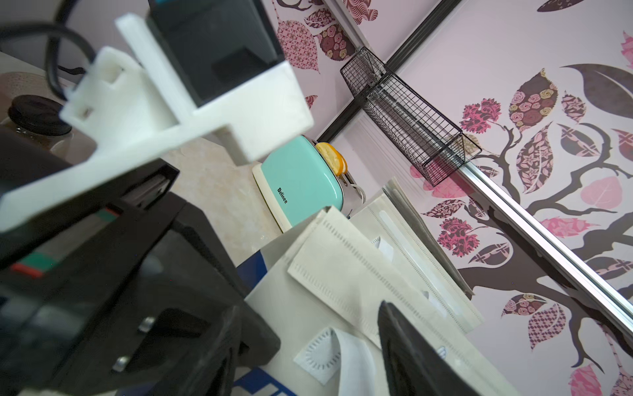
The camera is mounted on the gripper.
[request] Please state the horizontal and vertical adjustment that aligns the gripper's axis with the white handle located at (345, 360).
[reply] It's 0.019m right and 0.040m down in the gripper's frame.
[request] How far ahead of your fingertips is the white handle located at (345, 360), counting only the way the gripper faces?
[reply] It's 0.005m.
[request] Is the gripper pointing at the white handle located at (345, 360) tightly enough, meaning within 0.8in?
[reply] No.
